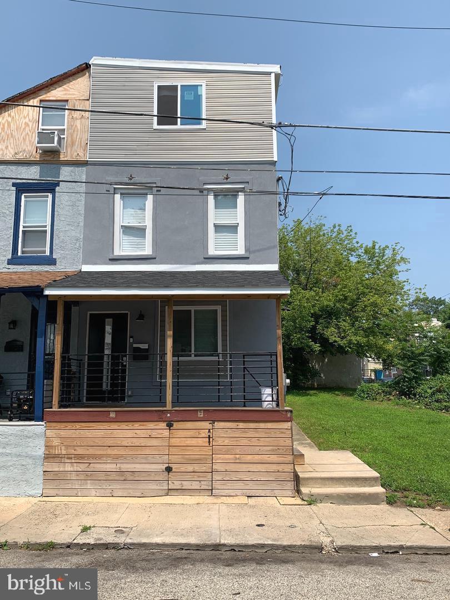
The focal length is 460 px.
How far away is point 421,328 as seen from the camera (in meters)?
19.2

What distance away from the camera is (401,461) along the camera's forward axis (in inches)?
354

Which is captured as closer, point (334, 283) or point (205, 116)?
point (205, 116)

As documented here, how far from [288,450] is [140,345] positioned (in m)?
4.06

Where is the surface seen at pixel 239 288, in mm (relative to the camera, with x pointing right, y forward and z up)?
(269, 8422, 208)

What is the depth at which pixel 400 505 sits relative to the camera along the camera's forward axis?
7.33 meters

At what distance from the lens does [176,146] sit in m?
10.7

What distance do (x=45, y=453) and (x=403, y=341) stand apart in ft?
49.1

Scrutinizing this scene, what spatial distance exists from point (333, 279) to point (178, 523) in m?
18.5

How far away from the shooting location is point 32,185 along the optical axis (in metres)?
10.5

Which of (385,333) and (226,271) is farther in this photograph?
(385,333)

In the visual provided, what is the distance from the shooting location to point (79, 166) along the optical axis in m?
10.6

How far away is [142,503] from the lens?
7.68 m

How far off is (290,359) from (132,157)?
13844mm

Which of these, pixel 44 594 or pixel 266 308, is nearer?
pixel 44 594

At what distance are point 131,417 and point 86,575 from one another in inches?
143

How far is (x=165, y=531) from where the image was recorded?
20.5 feet

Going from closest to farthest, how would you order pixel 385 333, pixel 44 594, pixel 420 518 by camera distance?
pixel 44 594 < pixel 420 518 < pixel 385 333

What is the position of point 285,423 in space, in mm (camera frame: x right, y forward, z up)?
(1078, 8250, -2211)

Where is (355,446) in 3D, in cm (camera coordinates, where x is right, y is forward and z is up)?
(286, 1012, -323)

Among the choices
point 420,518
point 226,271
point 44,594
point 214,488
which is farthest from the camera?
point 226,271

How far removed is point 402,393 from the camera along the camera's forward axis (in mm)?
17219

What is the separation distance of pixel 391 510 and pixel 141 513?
385 centimetres
